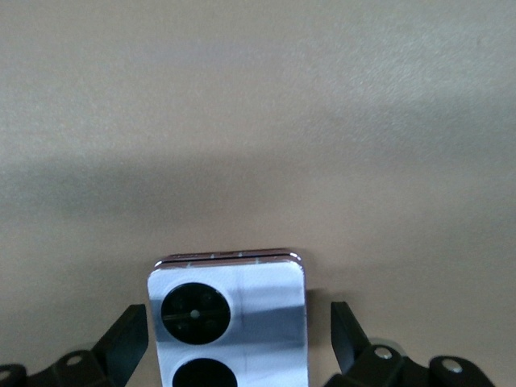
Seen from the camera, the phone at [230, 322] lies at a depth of 14.3 cm.
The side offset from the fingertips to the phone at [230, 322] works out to 0.3 cm to the left.
